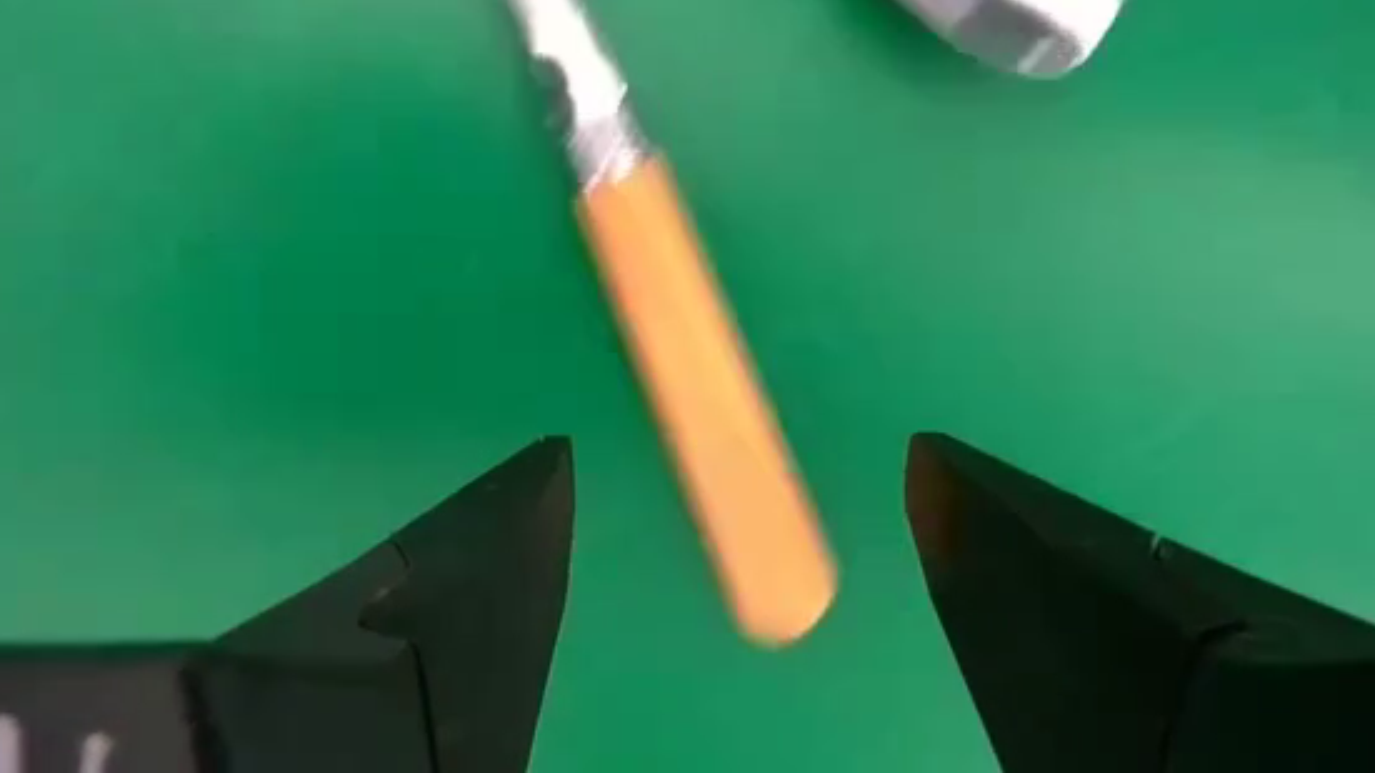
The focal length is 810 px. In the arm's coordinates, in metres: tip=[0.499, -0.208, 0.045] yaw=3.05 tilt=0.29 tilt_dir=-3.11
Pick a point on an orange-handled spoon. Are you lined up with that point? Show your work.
Orange-handled spoon: at (696, 409)
Where the gripper would land: (673, 389)
Offset right in the picture ≈ 0.004 m
Offset up in the picture ≈ -0.004 m
Picture right, in the arm's axes = (cos(yaw), sin(yaw)) = (cos(3.05), sin(3.05)) = (-0.996, 0.091)
Picture up, in the arm's axes = (-sin(yaw), cos(yaw)) = (-0.091, -0.996)
Move = offset right × picture right + offset up × picture up = 0.004 × (-0.996, 0.091) + (-0.004) × (-0.091, -0.996) = (-0.004, 0.004) m
Target = tip + move = (0.499, -0.208) + (-0.004, 0.004) = (0.495, -0.204) m
Length of the move = √((-0.004)² + 0.004²) = 0.006 m
Lined up (within 0.02 m)? 0.006 < 0.02, so yes
